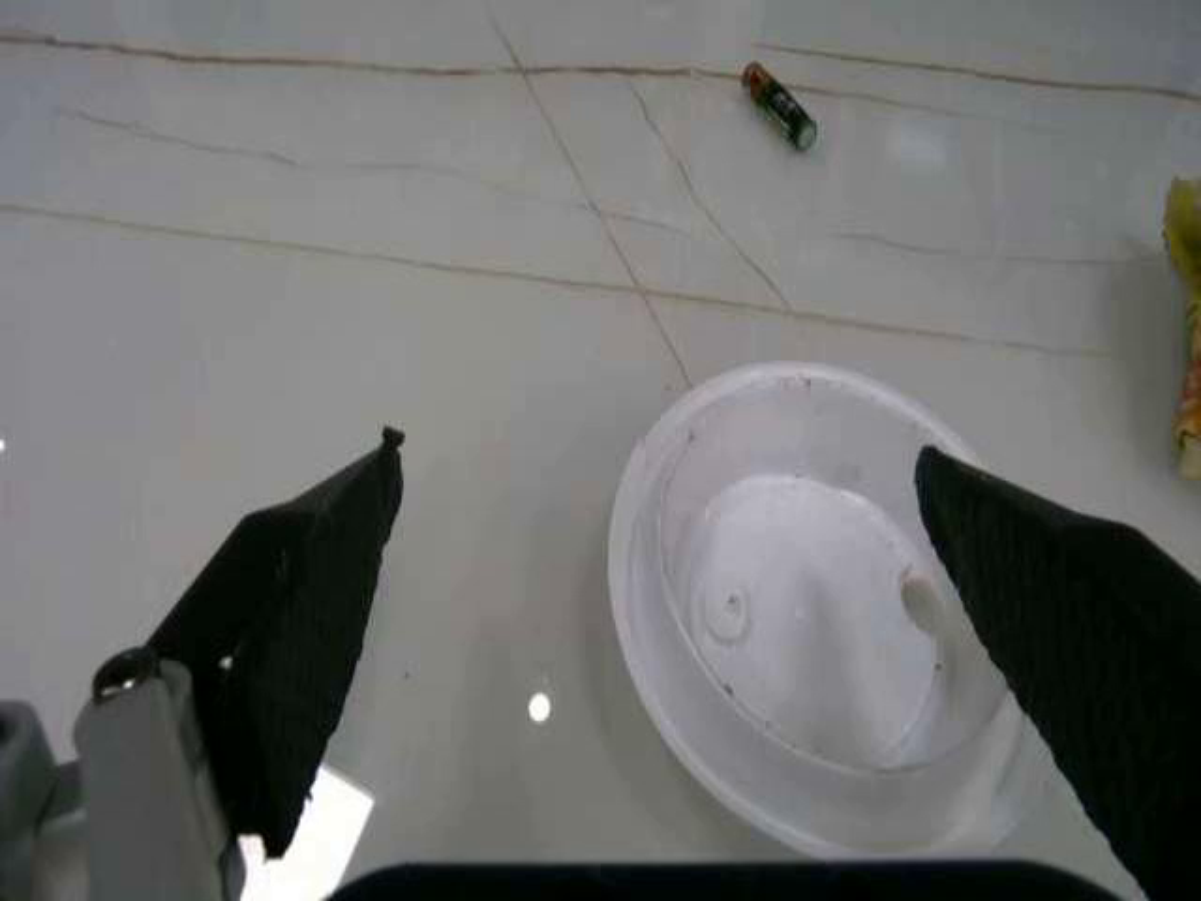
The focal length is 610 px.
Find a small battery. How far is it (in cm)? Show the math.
Pixel: (770, 94)
Edge pixels: (745, 67), (812, 142)
Size in pixels = √((812 − 745)² + (142 − 67)²) = 101 px
True size ≈ 4.2 cm
Depth = focal length × true size / size in pixels = 610 × 4.2 / 101 = 25.4 cm
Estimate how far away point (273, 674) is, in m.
0.075
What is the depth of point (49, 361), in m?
0.178
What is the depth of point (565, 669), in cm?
13.5
